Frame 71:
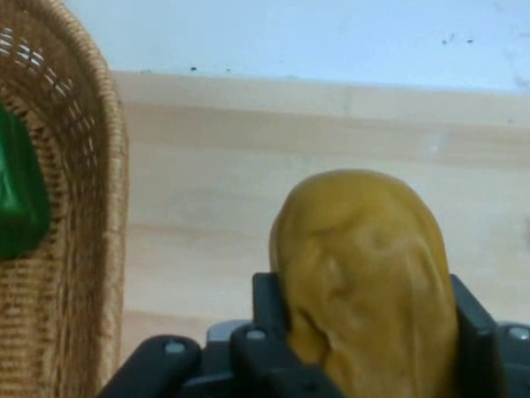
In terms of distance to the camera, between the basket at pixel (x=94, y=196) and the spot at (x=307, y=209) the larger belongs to the basket at pixel (x=94, y=196).
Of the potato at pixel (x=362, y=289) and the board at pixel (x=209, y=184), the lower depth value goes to the potato.
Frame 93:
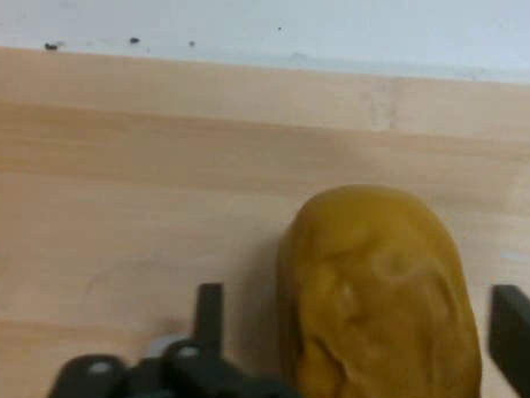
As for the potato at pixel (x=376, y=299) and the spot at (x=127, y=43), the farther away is the spot at (x=127, y=43).
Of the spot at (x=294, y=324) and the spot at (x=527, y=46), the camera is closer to the spot at (x=294, y=324).
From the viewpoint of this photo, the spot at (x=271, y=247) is twenty-three centimetres away.
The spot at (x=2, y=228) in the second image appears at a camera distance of twenty-three centimetres.
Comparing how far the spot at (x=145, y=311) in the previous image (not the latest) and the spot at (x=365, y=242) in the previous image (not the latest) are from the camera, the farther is the spot at (x=145, y=311) in the previous image (not the latest).
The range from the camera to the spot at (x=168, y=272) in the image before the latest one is thirty-eight centimetres.
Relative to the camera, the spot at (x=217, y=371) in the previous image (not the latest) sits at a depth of thirteen centimetres.
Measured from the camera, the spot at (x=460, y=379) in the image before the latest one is fifteen centimetres away.
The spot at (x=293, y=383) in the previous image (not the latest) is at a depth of eleven centimetres.
